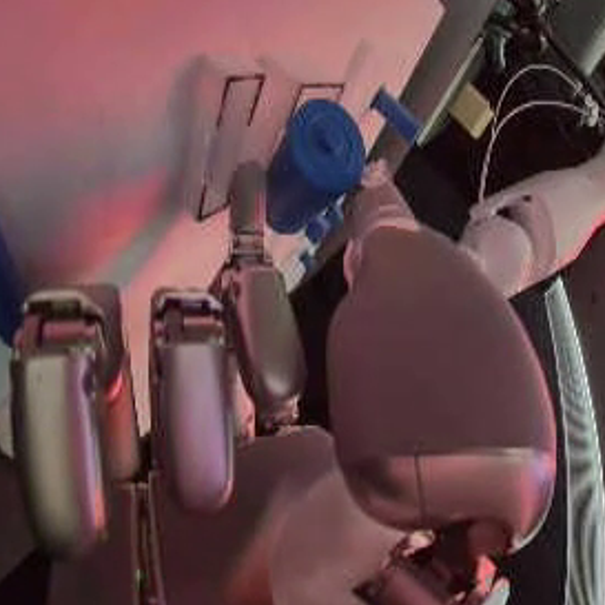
Input: Check which of the spot at (557, 322) and the spot at (47, 204) is farther from the camera.
Output: The spot at (557, 322), by depth.
Input: Which object, the spot at (72, 196) or the spot at (271, 38), has more distance to the camera?
Output: The spot at (271, 38) is farther.
Input: How much distance lies between the spot at (72, 196) and the spot at (271, 38), point to point?
Output: About 8.7 centimeters, straight-line.
Input: What's the z-distance of the spot at (400, 23) from the camera?
Output: Estimated at 17.0 centimeters.
Input: The spot at (468, 100) and the spot at (191, 56): which is further from the camera?
Output: Looks like the spot at (468, 100).
Input: How far is it from the spot at (468, 100) over to the spot at (557, 322)?
Output: Around 173.2 centimeters, point to point.
